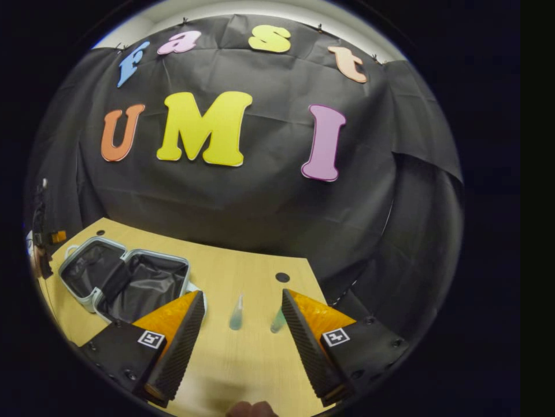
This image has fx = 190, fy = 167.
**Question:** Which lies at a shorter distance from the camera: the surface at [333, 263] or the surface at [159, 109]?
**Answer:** The surface at [159, 109] sits closer.

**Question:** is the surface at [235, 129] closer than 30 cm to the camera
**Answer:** No

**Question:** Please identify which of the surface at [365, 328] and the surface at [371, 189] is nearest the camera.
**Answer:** Closer: the surface at [365, 328]

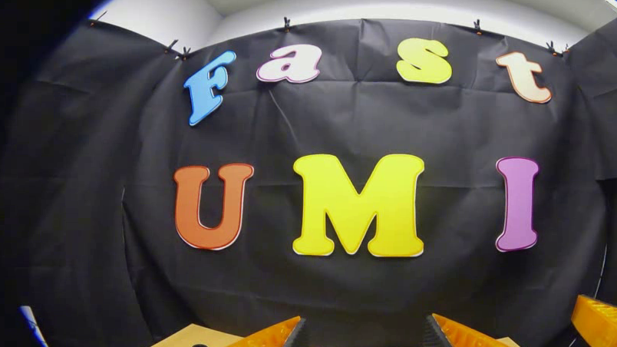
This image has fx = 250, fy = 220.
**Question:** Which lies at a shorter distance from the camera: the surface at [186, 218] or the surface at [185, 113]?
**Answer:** The surface at [186, 218] sits closer.

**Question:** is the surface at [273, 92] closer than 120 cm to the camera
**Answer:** Yes

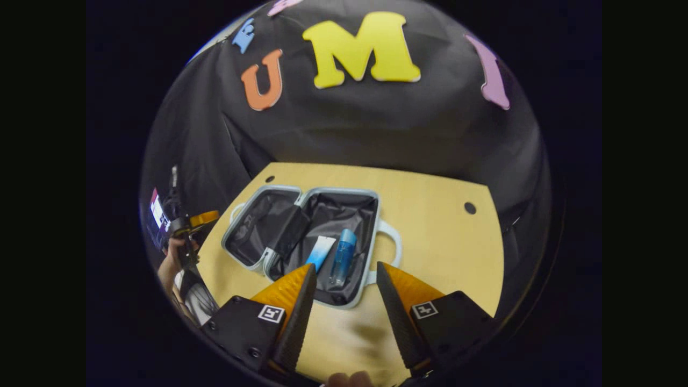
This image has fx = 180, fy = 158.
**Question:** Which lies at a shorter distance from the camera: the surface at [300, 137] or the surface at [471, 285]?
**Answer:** The surface at [471, 285] sits closer.

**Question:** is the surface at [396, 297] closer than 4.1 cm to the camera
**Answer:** No

